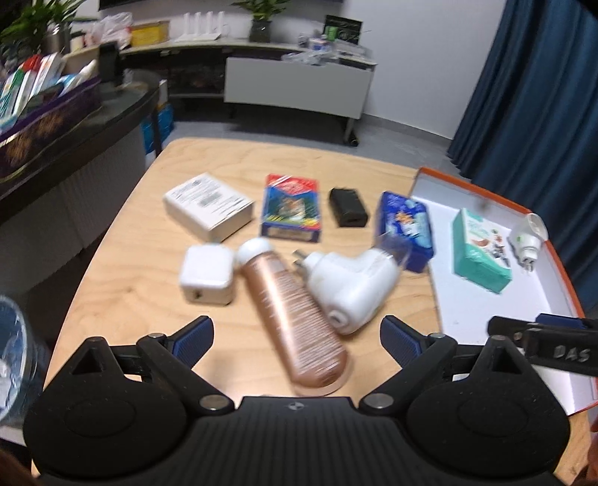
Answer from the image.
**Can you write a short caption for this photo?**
A black gripper reaches over a wooden table scattered with small boxes, a bottle and white plug-in devices.

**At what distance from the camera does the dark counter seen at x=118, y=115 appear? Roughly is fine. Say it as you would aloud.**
thirty-one centimetres

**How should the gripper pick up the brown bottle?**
Grip it gently across the middle of its body, because squeezing too hard could dent it or force out its contents.

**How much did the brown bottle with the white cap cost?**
I can't tell what it cost from the photo.

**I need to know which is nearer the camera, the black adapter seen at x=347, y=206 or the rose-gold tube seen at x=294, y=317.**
the rose-gold tube

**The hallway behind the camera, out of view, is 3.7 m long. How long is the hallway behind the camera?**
3.7 m

